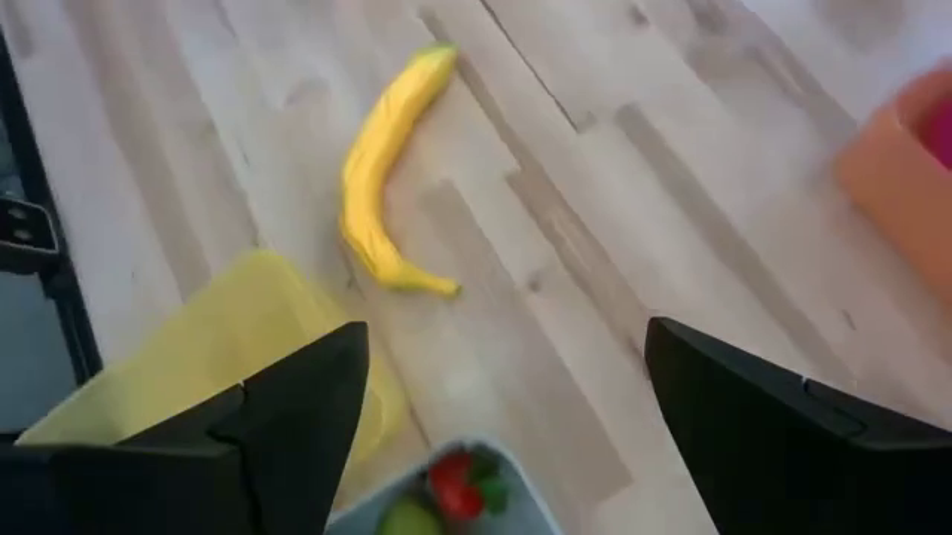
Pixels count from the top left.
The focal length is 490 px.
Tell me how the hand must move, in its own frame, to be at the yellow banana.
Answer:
Left: 52 millimeters, up: 51 millimeters, forward: 241 millimeters.
